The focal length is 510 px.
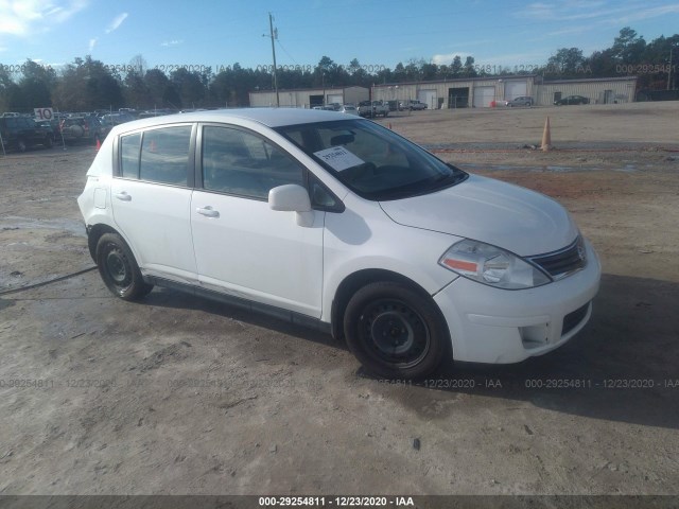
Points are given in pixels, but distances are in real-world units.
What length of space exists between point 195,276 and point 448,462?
8.58ft

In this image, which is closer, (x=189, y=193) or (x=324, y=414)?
(x=324, y=414)

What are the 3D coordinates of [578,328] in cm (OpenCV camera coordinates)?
(156, 48, 334)

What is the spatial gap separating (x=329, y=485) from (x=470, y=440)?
33.4 inches

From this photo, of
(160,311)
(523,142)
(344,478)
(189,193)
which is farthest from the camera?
(523,142)

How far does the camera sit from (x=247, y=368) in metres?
3.85

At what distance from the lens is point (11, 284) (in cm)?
604

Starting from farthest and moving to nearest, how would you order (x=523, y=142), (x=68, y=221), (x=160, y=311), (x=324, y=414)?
1. (x=523, y=142)
2. (x=68, y=221)
3. (x=160, y=311)
4. (x=324, y=414)

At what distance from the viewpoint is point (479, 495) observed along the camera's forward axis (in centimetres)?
252

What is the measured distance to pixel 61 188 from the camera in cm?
1331

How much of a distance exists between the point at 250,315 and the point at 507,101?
261 feet

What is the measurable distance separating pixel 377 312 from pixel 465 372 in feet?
2.54

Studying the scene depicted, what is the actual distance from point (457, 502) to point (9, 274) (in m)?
6.21

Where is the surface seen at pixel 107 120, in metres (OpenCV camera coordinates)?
(-14.10, -8.16, 31.23)

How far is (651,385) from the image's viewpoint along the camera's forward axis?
3.32m

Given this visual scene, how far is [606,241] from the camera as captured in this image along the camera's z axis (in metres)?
6.28

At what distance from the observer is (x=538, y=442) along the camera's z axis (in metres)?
2.86

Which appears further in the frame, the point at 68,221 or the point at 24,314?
the point at 68,221

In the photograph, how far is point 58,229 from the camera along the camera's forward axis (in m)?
8.62

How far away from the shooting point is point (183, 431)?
3.16 meters

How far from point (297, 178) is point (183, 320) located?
1.99 metres

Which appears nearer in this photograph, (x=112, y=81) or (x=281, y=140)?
(x=281, y=140)

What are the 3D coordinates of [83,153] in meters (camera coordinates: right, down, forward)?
(-12.04, -4.76, 24.14)
